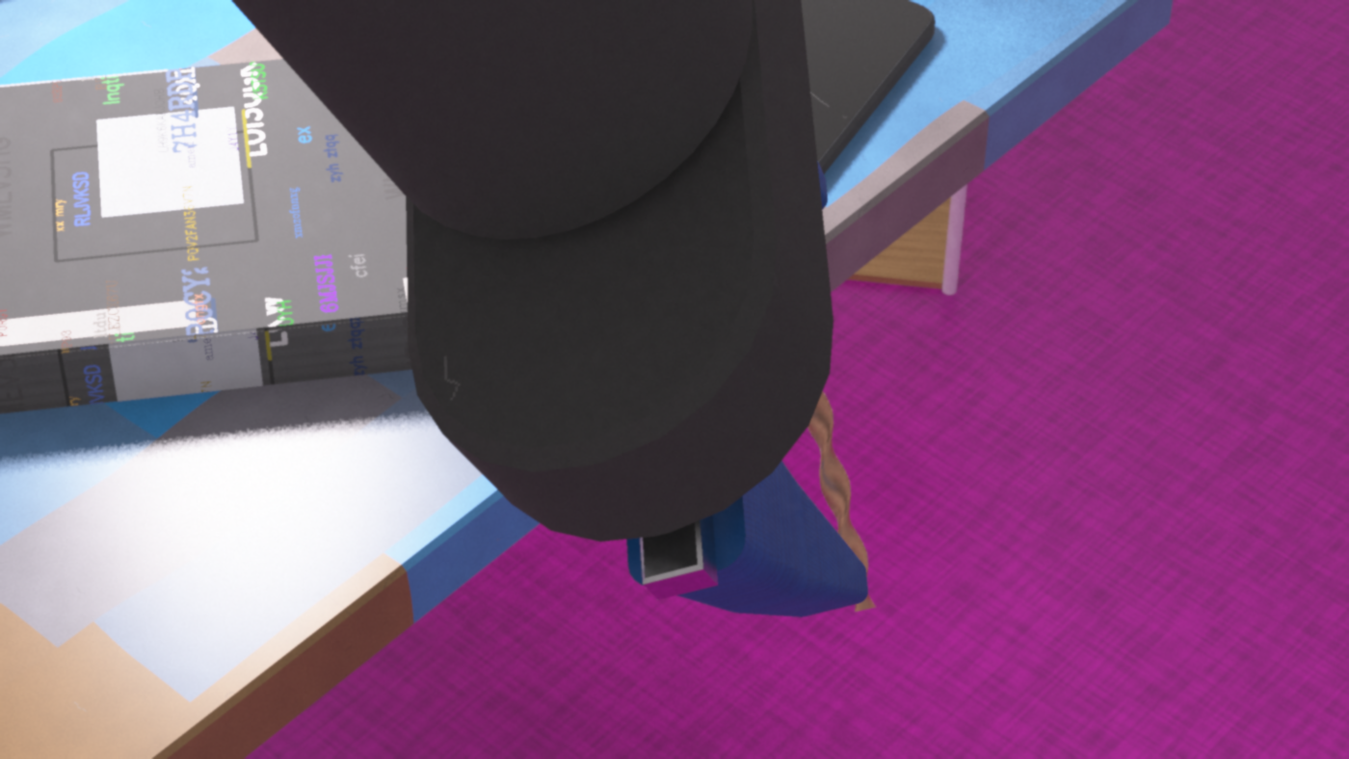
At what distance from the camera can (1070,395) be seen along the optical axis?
7.765 feet

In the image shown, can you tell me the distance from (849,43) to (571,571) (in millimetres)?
1131

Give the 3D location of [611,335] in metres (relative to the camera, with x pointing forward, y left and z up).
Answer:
(0.391, 0.008, 0.006)

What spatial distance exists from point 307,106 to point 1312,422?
141.1 centimetres

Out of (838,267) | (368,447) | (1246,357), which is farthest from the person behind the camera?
(1246,357)

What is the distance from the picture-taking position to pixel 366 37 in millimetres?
363

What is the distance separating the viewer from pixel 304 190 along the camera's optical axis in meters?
1.053

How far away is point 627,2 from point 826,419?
0.413ft

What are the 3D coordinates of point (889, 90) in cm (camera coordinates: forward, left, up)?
(113.1, -7.9, 10.6)

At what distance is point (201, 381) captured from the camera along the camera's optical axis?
1.015 m

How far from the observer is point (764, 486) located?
1.384 ft

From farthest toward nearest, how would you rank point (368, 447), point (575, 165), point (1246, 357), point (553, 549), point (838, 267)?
point (1246, 357) > point (553, 549) > point (838, 267) > point (368, 447) > point (575, 165)

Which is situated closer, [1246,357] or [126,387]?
[126,387]

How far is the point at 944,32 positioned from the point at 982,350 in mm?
1254

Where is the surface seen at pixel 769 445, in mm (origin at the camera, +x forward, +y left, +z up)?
(396, -12, -8)

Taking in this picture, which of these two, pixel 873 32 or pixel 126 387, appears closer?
pixel 126 387

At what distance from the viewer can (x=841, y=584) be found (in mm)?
451

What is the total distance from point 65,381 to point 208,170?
98 mm

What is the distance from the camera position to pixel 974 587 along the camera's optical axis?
222.5cm

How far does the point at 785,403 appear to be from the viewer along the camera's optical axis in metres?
0.394

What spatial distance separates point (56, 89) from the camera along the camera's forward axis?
42.92 inches

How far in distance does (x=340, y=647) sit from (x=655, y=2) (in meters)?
0.601
